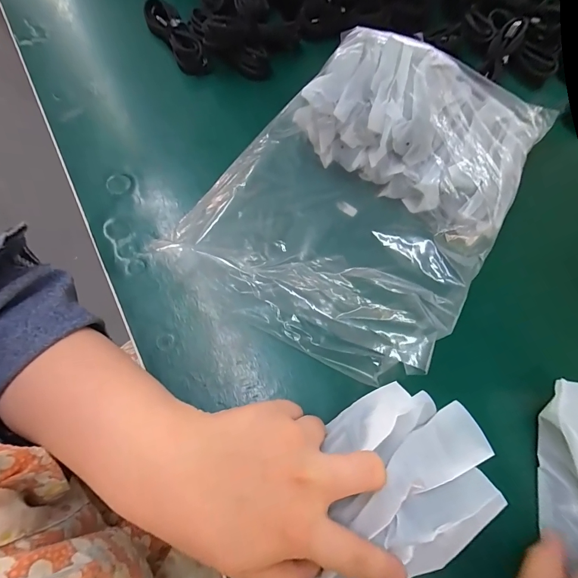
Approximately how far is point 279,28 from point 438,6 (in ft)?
0.683

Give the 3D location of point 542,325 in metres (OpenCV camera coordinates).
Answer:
(0.500, 0.071, 0.680)

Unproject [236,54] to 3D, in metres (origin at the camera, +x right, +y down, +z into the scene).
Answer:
(-0.057, -0.253, 0.372)

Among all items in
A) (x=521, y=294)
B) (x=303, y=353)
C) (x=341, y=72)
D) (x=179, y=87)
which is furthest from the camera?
(x=521, y=294)

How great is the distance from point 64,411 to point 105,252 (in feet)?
0.505

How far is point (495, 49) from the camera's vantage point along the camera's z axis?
0.396m

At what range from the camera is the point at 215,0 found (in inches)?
16.00

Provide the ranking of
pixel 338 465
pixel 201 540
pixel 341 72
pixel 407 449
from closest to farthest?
1. pixel 201 540
2. pixel 338 465
3. pixel 407 449
4. pixel 341 72

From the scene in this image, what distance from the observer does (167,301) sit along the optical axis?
0.908 ft

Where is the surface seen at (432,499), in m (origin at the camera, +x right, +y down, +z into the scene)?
(0.084, 0.122, 0.200)

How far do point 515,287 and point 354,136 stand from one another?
57.0 centimetres

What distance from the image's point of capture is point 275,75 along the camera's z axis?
0.391 m

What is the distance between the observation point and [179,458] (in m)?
0.167

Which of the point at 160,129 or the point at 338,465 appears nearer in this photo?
the point at 338,465

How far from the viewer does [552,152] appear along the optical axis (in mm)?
599

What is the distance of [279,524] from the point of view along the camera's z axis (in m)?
0.170

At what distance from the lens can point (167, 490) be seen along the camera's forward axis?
0.165 metres

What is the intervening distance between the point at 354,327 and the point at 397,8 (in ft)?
1.453

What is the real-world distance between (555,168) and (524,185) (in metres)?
0.052

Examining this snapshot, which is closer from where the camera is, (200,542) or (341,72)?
(200,542)

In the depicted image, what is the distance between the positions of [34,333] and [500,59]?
1.695 ft

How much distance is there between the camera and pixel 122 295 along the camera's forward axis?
0.901 feet

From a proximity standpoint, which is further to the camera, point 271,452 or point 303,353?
point 303,353
